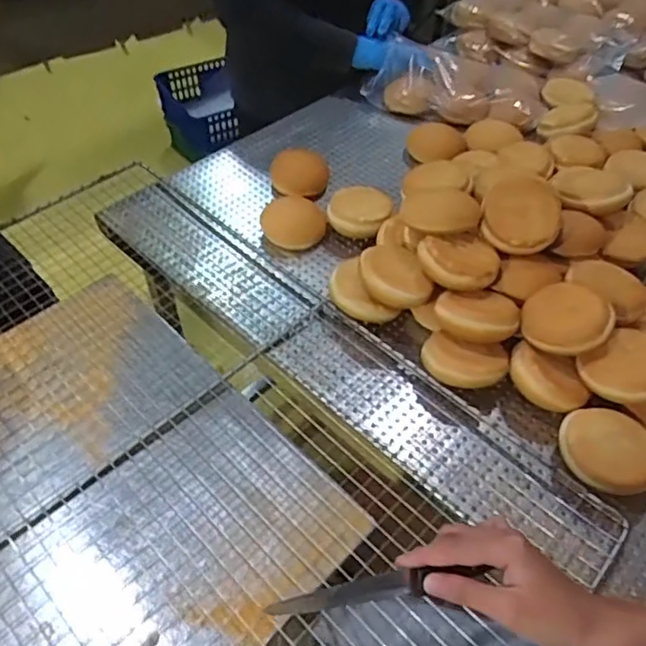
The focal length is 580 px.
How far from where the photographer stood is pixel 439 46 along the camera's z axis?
120.3 cm

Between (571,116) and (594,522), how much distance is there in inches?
26.88

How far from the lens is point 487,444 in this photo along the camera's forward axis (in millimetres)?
656

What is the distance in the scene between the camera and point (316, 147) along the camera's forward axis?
1.003 m

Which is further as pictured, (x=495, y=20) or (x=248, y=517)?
(x=495, y=20)

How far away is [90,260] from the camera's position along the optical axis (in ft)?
2.732

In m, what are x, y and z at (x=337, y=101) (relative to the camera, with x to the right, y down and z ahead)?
(0.027, -0.418, 1.104)

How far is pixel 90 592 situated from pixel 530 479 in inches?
17.99

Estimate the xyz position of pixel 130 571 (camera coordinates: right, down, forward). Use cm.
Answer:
(-18.8, 24.2, 57.1)

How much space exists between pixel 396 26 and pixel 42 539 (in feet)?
3.270

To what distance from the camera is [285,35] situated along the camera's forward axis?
1217mm

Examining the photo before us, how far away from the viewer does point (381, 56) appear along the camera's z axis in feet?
3.821

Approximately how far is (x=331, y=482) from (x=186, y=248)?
0.424 metres

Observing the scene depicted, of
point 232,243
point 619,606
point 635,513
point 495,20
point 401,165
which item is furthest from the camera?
point 495,20

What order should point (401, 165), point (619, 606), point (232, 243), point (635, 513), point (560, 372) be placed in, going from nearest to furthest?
point (619, 606)
point (635, 513)
point (560, 372)
point (232, 243)
point (401, 165)

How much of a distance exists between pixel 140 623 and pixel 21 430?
0.262 meters

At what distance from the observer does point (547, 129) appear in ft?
3.185

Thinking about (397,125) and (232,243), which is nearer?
(232,243)

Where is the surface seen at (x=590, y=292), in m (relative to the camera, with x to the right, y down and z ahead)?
(0.296, -0.033, 0.647)

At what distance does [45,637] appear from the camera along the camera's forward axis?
52.8 cm

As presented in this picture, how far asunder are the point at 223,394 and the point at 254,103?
3.751 ft

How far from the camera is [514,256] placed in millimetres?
729

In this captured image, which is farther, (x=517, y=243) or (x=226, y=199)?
(x=226, y=199)
